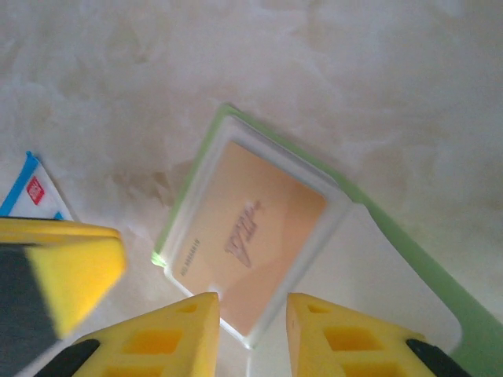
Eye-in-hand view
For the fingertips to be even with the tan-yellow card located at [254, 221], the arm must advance 7 cm.
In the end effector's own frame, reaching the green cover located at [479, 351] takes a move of 9 cm to the right, 4 cm down and 1 cm forward.
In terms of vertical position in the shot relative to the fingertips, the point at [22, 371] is further down.
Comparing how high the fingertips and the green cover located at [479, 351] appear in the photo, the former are higher.
